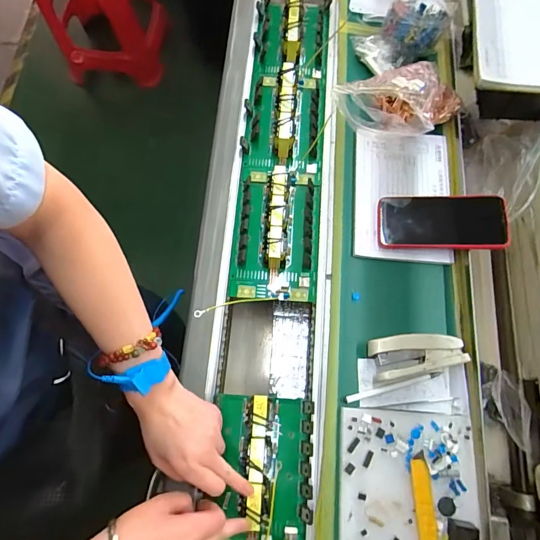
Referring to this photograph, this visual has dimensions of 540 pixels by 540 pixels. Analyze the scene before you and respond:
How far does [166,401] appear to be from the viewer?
1.257 feet

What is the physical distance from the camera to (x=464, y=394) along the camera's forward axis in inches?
18.86

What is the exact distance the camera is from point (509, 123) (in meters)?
0.610

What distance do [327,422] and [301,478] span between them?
7.2 cm

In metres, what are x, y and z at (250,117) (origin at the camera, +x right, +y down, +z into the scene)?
(-0.031, -0.244, 0.610)

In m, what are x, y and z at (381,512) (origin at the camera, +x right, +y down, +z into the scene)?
(0.127, 0.276, 0.434)

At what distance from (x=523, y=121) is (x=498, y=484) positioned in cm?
53.4

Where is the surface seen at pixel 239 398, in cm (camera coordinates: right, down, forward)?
(-4.0, 16.6, 49.4)

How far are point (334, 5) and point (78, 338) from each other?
0.669 meters

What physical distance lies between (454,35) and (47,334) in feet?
2.433

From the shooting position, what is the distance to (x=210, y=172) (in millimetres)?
585

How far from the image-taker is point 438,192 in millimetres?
557

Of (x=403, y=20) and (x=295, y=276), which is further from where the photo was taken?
(x=403, y=20)

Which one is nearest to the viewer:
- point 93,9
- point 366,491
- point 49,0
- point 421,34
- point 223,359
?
point 366,491

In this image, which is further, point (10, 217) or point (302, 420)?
point (302, 420)

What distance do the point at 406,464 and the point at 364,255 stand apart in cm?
26.3

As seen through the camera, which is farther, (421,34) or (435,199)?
(421,34)

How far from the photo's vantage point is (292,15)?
24.30 inches

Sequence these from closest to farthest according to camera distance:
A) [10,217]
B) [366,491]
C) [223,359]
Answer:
1. [10,217]
2. [366,491]
3. [223,359]

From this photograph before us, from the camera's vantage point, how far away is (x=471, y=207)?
1.663 feet

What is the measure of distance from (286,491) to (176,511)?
5.90 inches

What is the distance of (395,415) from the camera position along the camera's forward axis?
0.469 meters

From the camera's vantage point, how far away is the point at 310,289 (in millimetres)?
531
